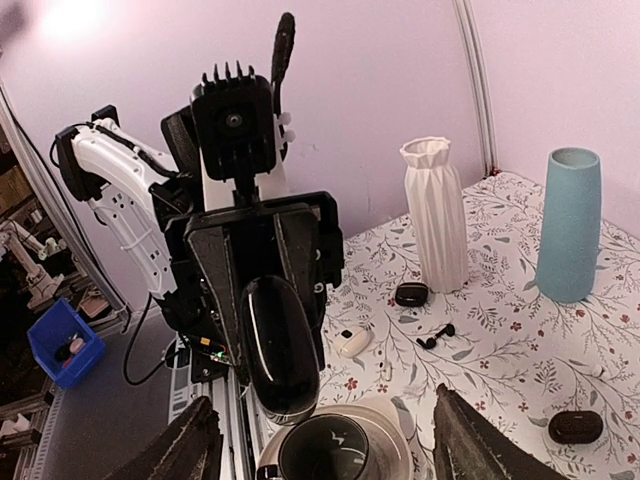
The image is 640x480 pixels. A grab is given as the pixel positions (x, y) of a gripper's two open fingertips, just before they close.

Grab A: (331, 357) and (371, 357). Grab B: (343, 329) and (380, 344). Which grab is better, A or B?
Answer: B

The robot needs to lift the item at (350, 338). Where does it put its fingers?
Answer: [[334, 359], [369, 329]]

